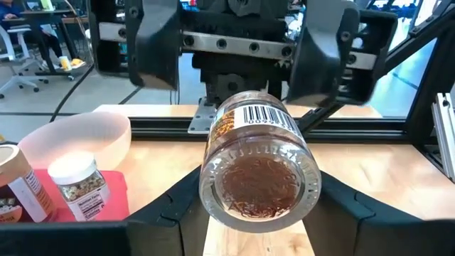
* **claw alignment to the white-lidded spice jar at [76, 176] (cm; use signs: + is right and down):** [-17, +7]
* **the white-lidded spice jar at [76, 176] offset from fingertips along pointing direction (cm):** 11
